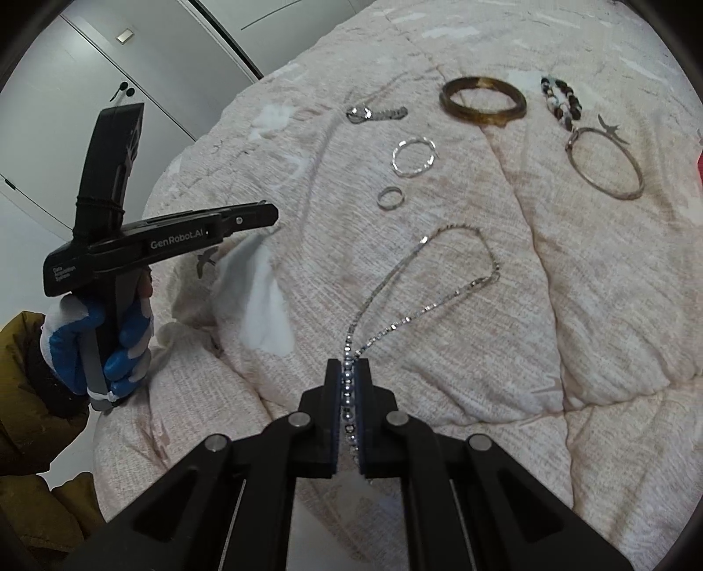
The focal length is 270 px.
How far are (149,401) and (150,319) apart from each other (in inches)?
2.62

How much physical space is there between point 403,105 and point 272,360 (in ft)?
0.796

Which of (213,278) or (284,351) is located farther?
(213,278)

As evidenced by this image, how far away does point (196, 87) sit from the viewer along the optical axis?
32.93 inches

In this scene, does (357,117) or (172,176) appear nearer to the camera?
(357,117)

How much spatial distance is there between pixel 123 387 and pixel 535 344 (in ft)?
0.868

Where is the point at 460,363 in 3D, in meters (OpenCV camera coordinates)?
(0.055, 0.033, 0.122)

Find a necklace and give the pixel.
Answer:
(444, 281)

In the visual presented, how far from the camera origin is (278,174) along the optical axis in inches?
9.78

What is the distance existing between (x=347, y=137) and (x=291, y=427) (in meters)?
0.243

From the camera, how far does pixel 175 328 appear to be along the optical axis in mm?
217

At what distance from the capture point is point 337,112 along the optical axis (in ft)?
0.794

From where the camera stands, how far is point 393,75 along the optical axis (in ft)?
0.733

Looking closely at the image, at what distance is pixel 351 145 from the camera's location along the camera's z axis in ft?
0.713

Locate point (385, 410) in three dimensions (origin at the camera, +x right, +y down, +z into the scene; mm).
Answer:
(13, 38, 86)

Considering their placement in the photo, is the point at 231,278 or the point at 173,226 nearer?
the point at 173,226

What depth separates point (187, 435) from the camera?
141 millimetres

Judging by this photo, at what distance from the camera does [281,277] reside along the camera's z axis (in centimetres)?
19.4
